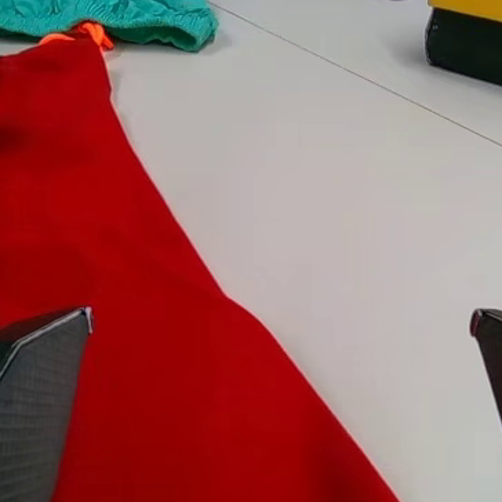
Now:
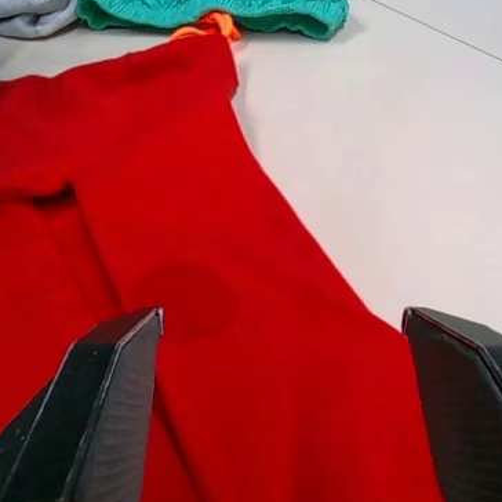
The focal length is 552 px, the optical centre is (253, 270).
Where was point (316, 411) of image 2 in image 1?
[146, 360]
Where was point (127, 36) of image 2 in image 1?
[0, 44]
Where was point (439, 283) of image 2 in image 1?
[273, 252]
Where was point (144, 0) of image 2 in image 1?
[18, 10]
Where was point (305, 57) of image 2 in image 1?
[175, 66]
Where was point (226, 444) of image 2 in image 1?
hidden
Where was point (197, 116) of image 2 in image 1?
[61, 113]
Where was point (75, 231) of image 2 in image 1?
out of view
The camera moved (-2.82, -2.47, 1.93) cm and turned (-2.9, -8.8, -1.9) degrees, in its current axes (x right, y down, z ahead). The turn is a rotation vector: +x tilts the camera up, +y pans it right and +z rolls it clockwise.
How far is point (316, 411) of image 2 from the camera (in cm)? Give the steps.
Same point in image 1: (146, 360)
Lens distortion: small
Corrected for the turn = (146, 360) rotated by (2.9, 8.8, 1.9) degrees = (230, 328)
Shift in x = 230 - 316 = -86 px
Pixels from centre = 230 - 253 = -23 px
Depth = (focal length · move right - pixels from centre · move ahead) / shift = (552 · (-2.82) - (-23) · 1.93) / (-86) = (-1556.64 - (-44.39)) / (-86) = -1512.25 / (-86) = 17.6 cm
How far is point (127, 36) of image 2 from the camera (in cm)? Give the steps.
Same point in image 1: (0, 44)
Lens distortion: small
Corrected for the turn = (0, 44) rotated by (2.9, 8.8, 1.9) degrees = (100, 18)
Shift in x = 100 - 127 = -27 px
Pixels from centre = 100 - 253 = -153 px
Depth = (focal length · move right - pixels from centre · move ahead) / shift = (552 · (-2.82) - (-153) · 1.93) / (-27) = (-1556.64 - (-295.29)) / (-27) = -1261.35 / (-27) = 46.7 cm
